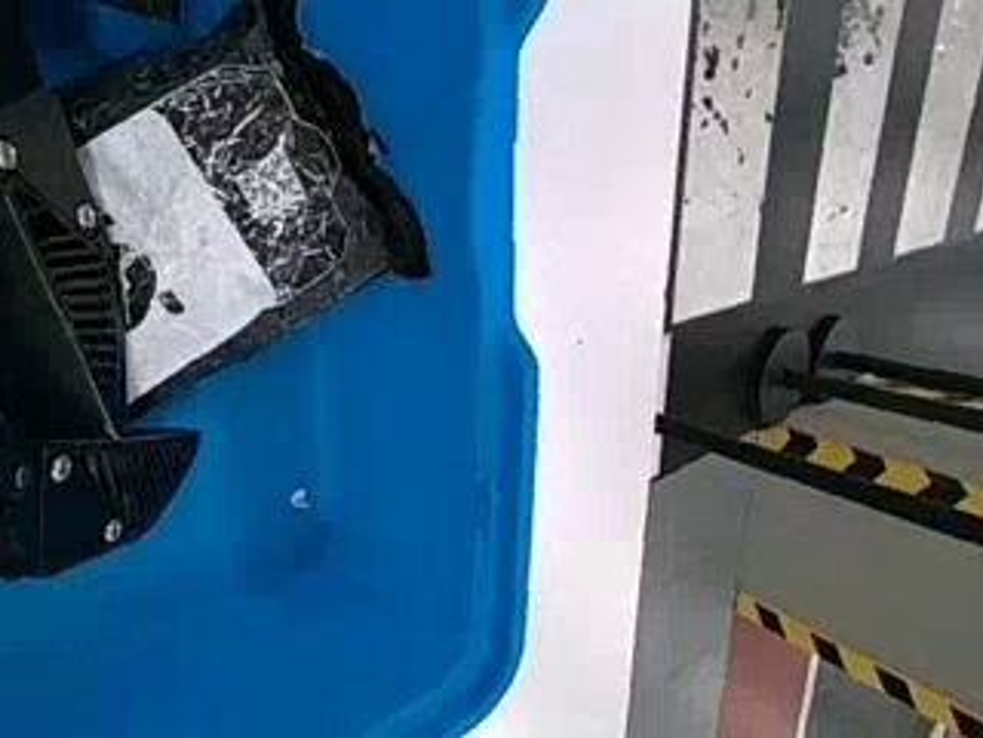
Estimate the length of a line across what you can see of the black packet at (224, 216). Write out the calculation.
Physical size ≈ 7.8 cm
Endpoints: (144, 53), (283, 334)
Size in the image = √((283 − 144)² + (334 − 53)²) = 313 px
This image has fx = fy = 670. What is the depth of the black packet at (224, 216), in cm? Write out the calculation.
Depth = focal length × physical size ÷ size in the image = 670 × 7.8 ÷ 313 = 16.7 cm
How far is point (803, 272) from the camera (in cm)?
212.1
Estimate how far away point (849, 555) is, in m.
2.025
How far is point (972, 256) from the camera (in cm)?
314.2
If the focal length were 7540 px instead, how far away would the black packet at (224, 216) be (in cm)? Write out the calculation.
Depth = focal length × physical size ÷ size in the image = 7540 × 7.8 ÷ 313 = 187.9 cm
